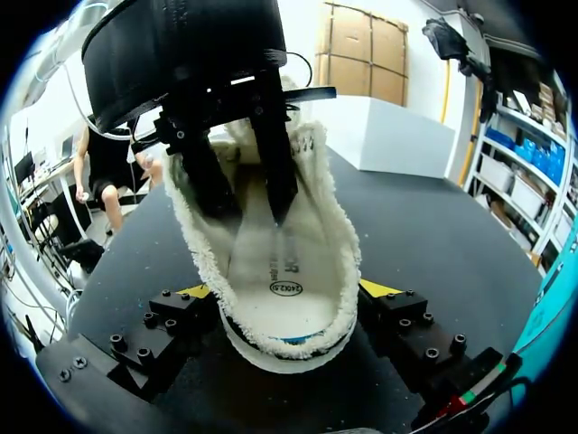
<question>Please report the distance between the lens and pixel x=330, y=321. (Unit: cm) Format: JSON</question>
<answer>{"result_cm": 7.8}</answer>
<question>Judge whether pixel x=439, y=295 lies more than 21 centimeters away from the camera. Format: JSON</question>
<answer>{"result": false}</answer>
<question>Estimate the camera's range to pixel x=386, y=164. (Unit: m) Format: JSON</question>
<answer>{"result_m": 0.345}</answer>
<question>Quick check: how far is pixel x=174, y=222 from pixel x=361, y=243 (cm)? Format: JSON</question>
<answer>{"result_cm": 19.6}</answer>
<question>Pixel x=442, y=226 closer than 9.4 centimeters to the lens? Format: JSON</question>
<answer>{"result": false}</answer>
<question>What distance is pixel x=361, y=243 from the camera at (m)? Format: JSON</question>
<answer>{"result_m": 0.175}</answer>
